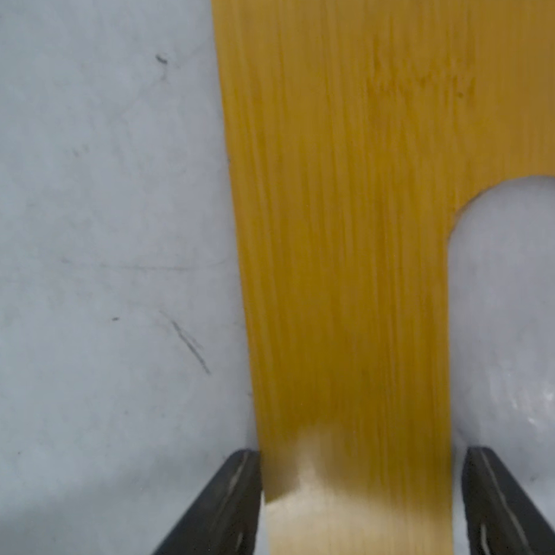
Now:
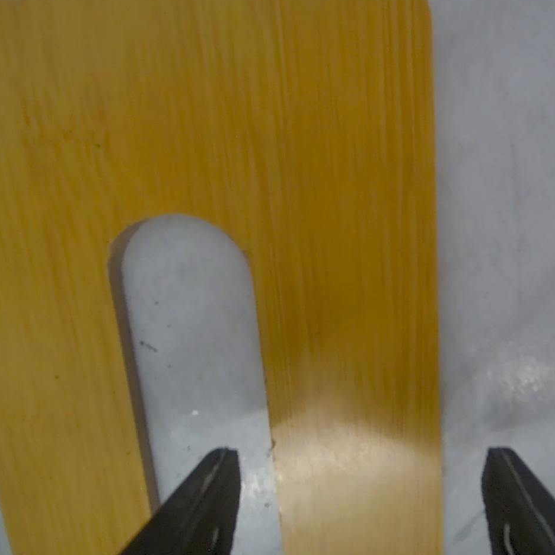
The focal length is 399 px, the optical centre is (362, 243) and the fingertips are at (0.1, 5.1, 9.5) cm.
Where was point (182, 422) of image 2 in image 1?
[481, 427]
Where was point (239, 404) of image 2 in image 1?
[554, 408]
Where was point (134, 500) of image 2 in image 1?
[434, 523]
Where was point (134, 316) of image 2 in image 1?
[448, 299]
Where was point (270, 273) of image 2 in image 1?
out of view
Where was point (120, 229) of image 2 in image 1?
[470, 194]
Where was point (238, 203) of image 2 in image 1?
out of view
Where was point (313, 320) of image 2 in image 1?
out of view
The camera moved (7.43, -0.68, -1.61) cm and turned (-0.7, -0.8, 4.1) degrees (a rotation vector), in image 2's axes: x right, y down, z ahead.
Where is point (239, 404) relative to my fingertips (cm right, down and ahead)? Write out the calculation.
Same point in image 1: (554, 408)
Lens distortion: small
Without the rotation = (554, 408) rotated by (0.7, 0.8, -4.1) degrees = (571, 389)
Shift in x = 571 - 239 = 332 px
Pixels from centre = 571 - 362 = 209 px
Depth = (focal length * move right - pixels from centre * move ahead) / shift = (399 * 7.43 - 209 * (-1.61)) / 332 = (2964.57 - (-336.49)) / 332 = 3301.06 / 332 = 9.9 cm
Right of the camera ≈ -3.0 cm
Down from the camera ≈ 3.7 cm
Offset = (right, down, depth) - fingertips = (-3.0, 3.7, 9.9) - (0.1, 5.1, 9.5) = (-3.1, -1.4, 0.4) cm
Between the fingers? maybe
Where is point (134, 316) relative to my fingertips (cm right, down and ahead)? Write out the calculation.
Same point in image 1: (448, 299)
Lens distortion: small
Without the rotation = (448, 299) rotated by (0.7, 0.8, -4.1) degrees = (457, 288)
Shift in x = 457 - 134 = 323 px
Pixels from centre = 457 - 362 = 95 px
Depth = (focal length * move right - pixels from centre * move ahead) / shift = (399 * 7.43 - 95 * (-1.61)) / 323 = (2964.57 - (-152.95)) / 323 = 3117.52 / 323 = 9.7 cm
Right of the camera ≈ -5.5 cm
Down from the camera ≈ 1.6 cm
Offset = (right, down, depth) - fingertips = (-5.5, 1.6, 9.7) - (0.1, 5.1, 9.5) = (-5.6, -3.5, 0.2) cm
Between the fingers? no
